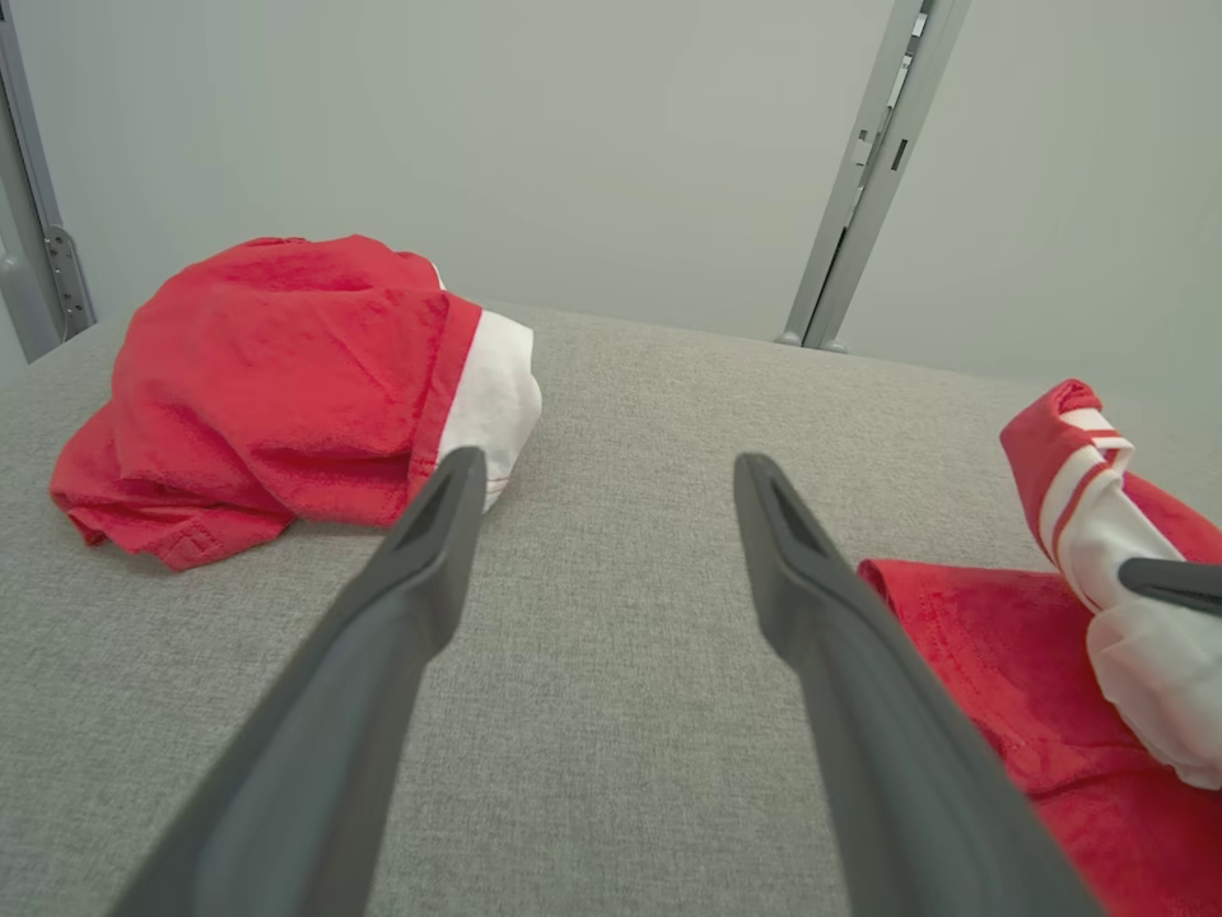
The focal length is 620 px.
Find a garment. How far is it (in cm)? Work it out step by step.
Position in the image: (311, 373)
Endpoints: (73, 434), (531, 339)
Size in the image = √((531 − 73)² + (434 − 339)²) = 468 px
True size ≈ 19.6 cm
Distance = focal length × true size ÷ size in the image = 620 × 19.6 ÷ 468 = 26.0 cm
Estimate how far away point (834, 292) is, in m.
0.827
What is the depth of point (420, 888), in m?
0.162
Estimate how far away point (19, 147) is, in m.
0.717
